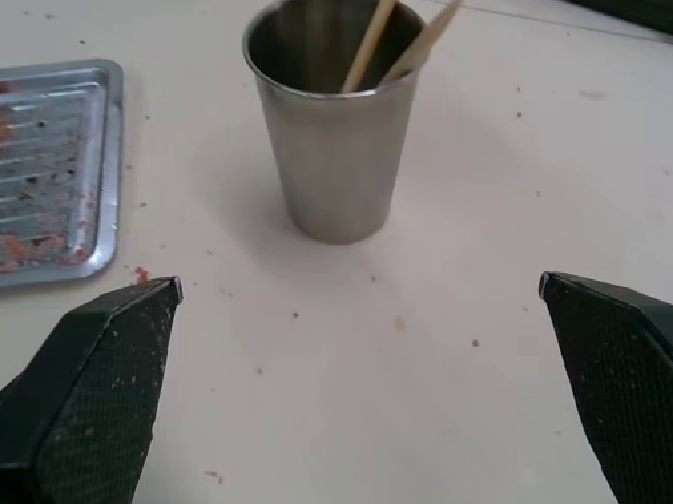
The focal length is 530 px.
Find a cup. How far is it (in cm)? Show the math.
Location: (337, 142)
Edge pixels: (264, 108), (407, 123)
Apparent size = √((407 - 264)² + (123 - 108)²) = 144 px
True size ≈ 5.4 cm
Depth = focal length · true size / apparent size = 530 · 5.4 / 144 = 19.9 cm
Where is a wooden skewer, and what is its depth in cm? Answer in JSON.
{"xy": [383, 13], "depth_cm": 19.5}
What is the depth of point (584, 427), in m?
0.085
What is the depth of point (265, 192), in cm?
25.2
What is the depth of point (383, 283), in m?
0.223
